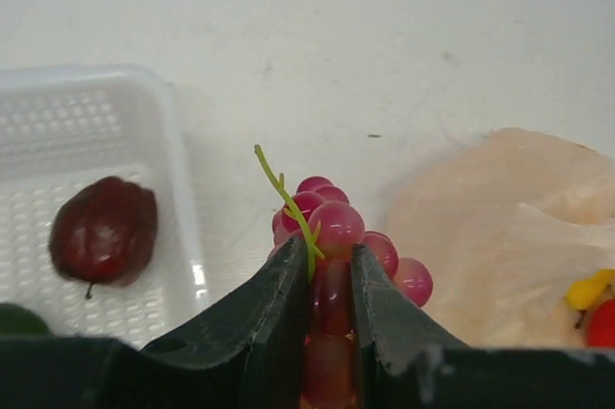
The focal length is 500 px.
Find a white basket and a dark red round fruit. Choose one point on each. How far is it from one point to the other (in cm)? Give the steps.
White basket: pixel (36, 80), depth: about 34.5 cm
Dark red round fruit: pixel (104, 230), depth: about 34.8 cm
Difference across the image: about 11.5 cm
Depth difference = 34.8 - 34.5 = 0.3 cm
Distance = sqrt(difference across the image^2 + depth difference^2) = sqrt(11.5^2 + 0.3^2) = 11.5 cm
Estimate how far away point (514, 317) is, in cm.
30.2
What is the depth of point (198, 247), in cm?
33.3
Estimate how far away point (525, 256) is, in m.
0.29
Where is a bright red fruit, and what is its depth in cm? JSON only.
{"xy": [613, 321], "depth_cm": 42.2}
